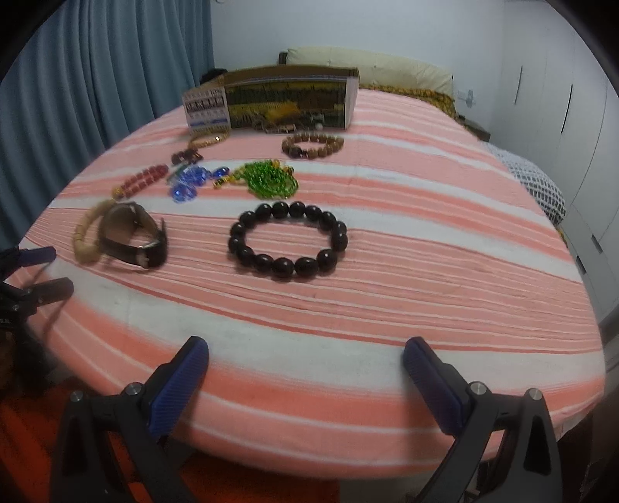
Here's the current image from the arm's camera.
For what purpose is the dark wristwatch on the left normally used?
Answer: Telling the time.
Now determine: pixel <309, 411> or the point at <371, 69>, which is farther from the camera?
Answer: The point at <371, 69>.
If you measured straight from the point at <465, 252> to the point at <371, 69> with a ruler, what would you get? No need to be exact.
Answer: 240 centimeters.
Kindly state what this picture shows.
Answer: The picture shows an assortment of beaded jewellery, a watch and a box laid out on a striped cloth in a room, seen from a gripper-mounted camera.
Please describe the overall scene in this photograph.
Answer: A black beaded bracelet lies on a pink and white striped cloth, with other bracelets, beaded items, a dark wristwatch and a box arranged around and behind it. Blue-grey curtains hang on the left, and white cabinets stand on the right. Dark gripper fingers are visible along the lower part of the view.
